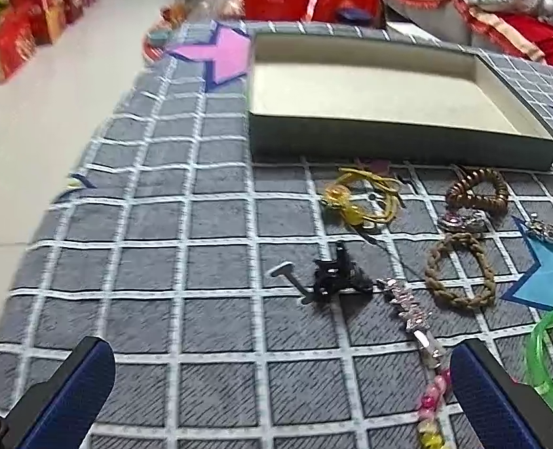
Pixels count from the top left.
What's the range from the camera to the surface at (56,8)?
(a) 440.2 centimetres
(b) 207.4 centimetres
(b) 207.4 centimetres
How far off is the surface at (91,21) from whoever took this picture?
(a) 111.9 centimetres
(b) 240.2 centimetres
(b) 240.2 centimetres
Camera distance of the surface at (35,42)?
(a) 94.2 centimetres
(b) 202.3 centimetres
(b) 202.3 centimetres
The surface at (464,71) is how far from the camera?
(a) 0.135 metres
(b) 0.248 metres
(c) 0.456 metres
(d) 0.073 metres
(c) 0.456 metres
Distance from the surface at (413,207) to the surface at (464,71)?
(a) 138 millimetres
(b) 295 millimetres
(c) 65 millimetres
(b) 295 millimetres
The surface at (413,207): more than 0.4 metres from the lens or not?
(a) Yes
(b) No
(b) No
